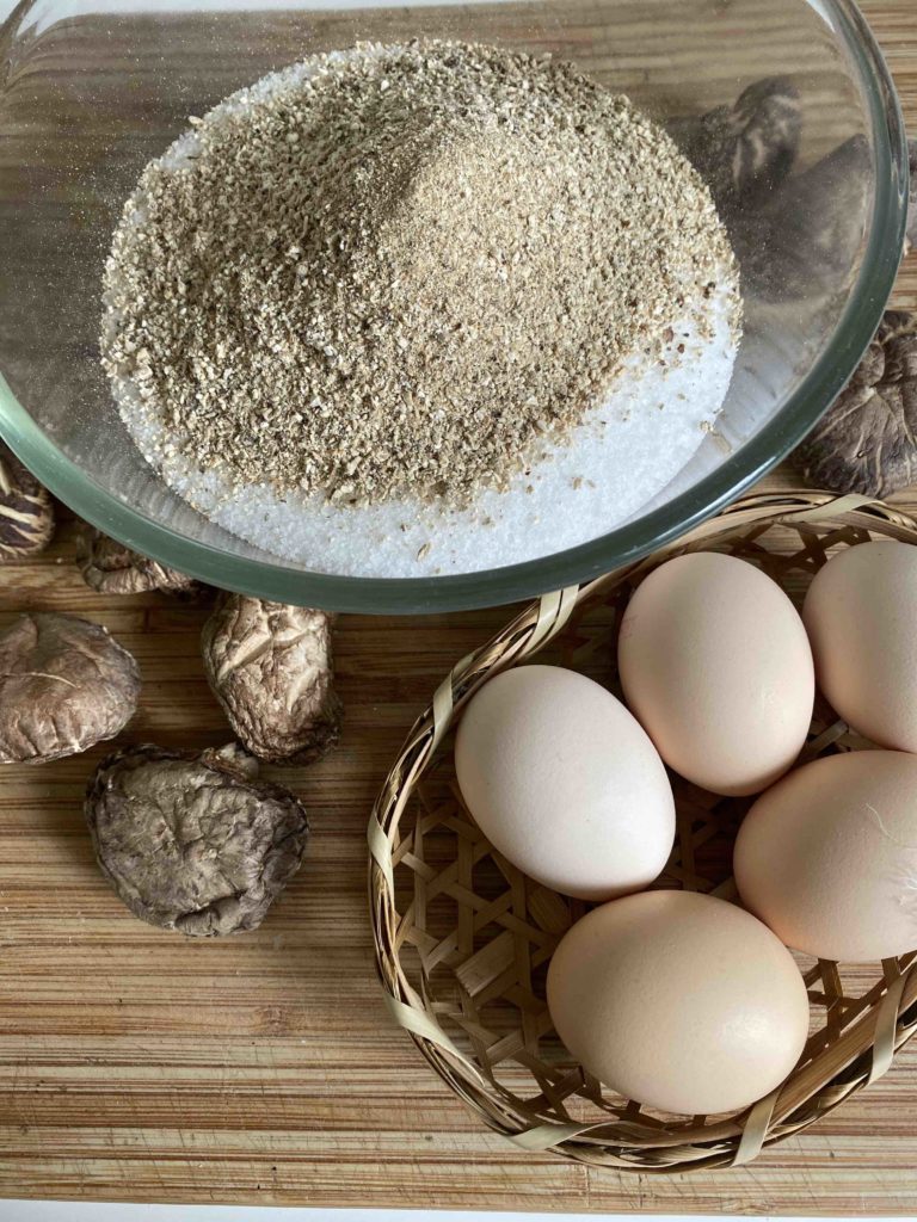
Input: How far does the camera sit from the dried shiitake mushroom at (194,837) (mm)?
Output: ~344 millimetres
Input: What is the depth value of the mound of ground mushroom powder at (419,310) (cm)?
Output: ~30.0 centimetres
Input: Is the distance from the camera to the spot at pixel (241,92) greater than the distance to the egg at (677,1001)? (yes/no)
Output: Yes
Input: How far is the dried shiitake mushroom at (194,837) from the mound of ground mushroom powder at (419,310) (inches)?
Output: ~5.3 inches
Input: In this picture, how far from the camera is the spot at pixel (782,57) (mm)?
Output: ~332 millimetres
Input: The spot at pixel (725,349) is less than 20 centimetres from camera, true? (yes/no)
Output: No
